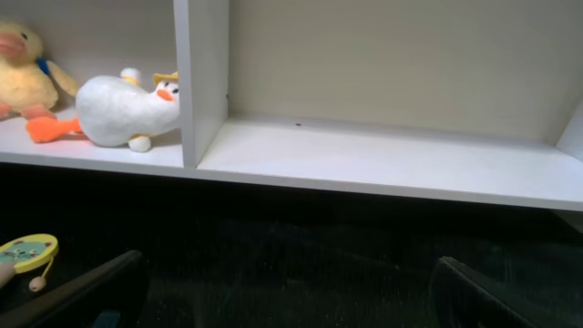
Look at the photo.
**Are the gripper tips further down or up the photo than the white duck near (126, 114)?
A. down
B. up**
A. down

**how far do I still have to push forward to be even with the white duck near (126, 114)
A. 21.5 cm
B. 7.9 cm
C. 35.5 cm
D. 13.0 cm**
A. 21.5 cm

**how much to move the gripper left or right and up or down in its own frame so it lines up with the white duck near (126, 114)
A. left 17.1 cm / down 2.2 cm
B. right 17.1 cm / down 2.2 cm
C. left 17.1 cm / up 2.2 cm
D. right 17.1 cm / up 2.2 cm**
A. left 17.1 cm / down 2.2 cm

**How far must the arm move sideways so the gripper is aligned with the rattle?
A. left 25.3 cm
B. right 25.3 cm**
A. left 25.3 cm

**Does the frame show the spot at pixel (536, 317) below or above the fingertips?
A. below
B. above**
A. below

